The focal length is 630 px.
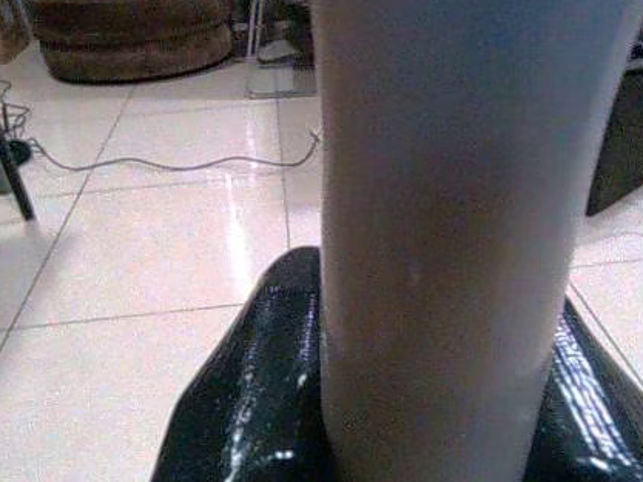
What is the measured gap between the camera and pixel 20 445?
3.094 ft

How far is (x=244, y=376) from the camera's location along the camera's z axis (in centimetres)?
6.3

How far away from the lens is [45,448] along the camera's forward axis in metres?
0.935

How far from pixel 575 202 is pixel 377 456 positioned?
0.097 feet

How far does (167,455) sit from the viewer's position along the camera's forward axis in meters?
0.068

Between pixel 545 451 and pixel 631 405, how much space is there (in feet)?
0.033

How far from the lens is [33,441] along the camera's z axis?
0.949 m

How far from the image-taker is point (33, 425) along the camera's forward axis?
3.183 feet

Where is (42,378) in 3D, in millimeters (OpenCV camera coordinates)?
(-449, 220, 1048)

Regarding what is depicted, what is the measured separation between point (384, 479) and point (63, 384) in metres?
1.078

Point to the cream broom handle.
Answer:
(464, 136)

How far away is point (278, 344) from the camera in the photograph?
64 millimetres

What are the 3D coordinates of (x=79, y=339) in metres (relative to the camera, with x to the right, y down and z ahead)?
(-0.416, 0.169, 1.115)

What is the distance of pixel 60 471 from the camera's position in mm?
902
